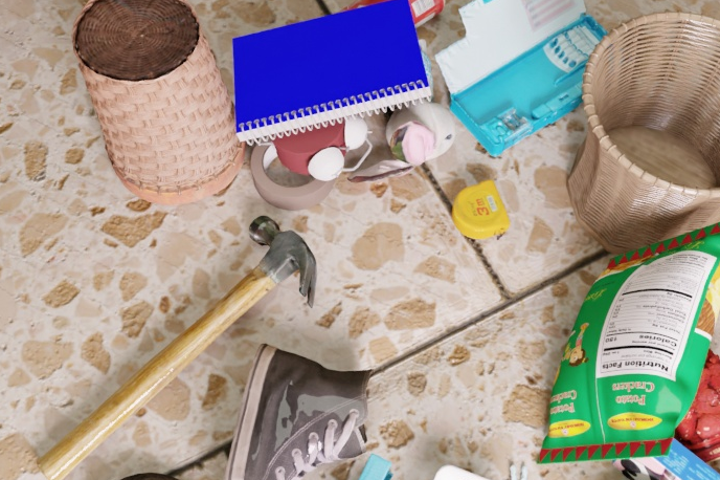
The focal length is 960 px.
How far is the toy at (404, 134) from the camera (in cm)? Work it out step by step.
Opposite edges: (348, 177), (455, 120)
Real span ≈ 14.1 cm
Span in the image = √((455 − 348)² + (177 − 120)²) = 121 px
Depth = focal length × real span / span in the image = 960 × 14.1 / 121 = 111.9 cm
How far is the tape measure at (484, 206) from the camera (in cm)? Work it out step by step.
Opposite edges: (468, 186), (487, 238)
Real span ≈ 6.2 cm
Span in the image = √((487 − 468)² + (238 − 186)²) = 55 px
Depth = focal length × real span / span in the image = 960 × 6.2 / 55 = 108.2 cm
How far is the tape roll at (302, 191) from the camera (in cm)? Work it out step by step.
Opposite edges: (251, 153), (327, 196)
Real span ≈ 9.9 cm
Span in the image = √((327 − 251)² + (196 − 153)²) = 87 px
Depth = focal length × real span / span in the image = 960 × 9.9 / 87 = 109.2 cm
